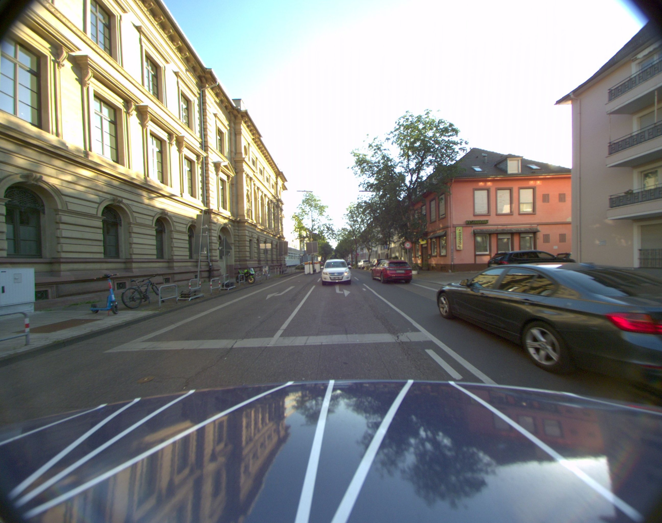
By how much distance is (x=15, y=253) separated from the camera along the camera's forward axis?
7819 mm

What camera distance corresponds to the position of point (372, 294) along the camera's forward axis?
432 inches

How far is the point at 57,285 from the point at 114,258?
332 cm

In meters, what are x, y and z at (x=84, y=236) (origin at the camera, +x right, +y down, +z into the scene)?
(-10.07, -1.13, 9.44)

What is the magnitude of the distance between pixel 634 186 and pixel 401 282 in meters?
12.3

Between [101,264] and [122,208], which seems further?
[122,208]

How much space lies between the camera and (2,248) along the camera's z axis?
708 centimetres

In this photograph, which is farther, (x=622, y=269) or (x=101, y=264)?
(x=622, y=269)

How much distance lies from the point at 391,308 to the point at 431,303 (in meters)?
1.75

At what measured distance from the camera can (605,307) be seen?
2552 mm

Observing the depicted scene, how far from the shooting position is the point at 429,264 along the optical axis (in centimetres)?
2499

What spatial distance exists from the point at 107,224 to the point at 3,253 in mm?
4175

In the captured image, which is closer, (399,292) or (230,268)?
(399,292)

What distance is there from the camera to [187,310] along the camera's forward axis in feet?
28.7

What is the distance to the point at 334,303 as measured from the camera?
9.04 metres

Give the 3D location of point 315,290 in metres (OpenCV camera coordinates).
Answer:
(-0.94, 1.49, 13.30)

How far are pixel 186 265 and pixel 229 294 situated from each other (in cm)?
580

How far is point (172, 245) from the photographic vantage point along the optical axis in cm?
1456

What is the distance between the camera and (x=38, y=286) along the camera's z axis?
25.6ft

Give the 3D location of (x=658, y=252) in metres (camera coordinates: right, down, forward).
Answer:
(15.29, -0.56, 10.90)

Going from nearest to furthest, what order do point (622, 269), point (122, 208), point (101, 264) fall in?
point (101, 264), point (122, 208), point (622, 269)

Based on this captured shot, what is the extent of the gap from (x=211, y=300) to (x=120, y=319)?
3.63 metres

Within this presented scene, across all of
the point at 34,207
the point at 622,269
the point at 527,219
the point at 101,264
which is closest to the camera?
the point at 34,207
